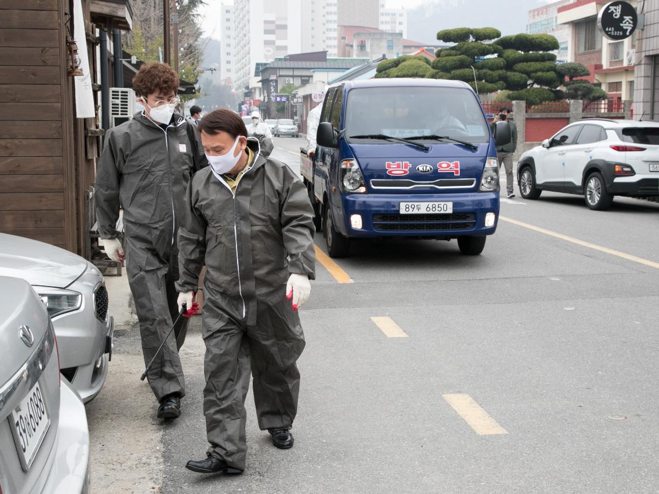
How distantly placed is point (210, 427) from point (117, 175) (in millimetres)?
1678

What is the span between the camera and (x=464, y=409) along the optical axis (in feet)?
16.2

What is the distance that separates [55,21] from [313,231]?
409 cm

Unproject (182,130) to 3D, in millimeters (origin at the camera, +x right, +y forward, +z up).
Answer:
(-835, 5096, 664)

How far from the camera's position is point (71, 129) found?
7.57 meters

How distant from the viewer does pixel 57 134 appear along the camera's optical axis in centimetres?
734

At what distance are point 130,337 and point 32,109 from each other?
2.09m

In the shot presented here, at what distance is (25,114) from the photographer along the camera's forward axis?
7.27 meters

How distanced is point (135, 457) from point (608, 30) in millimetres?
20139

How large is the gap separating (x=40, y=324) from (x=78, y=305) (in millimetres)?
1933

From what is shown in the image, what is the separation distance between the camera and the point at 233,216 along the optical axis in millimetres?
4062

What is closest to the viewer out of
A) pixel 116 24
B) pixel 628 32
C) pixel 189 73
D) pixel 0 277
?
pixel 0 277

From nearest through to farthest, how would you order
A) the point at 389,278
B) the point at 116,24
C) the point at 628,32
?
the point at 389,278
the point at 116,24
the point at 628,32

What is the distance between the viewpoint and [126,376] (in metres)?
5.69

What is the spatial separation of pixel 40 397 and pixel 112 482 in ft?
5.25

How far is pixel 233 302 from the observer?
4.11 m

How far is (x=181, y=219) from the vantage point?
14.8ft

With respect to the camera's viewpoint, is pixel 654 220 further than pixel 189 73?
No

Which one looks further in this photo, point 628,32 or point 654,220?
point 628,32

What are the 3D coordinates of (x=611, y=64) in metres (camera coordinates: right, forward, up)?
(16.01, 50.91, 10.38)

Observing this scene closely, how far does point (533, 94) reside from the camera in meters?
38.8

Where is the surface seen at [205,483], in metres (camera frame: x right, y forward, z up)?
(-0.55, 4.00, -1.05)

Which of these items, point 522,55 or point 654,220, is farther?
point 522,55
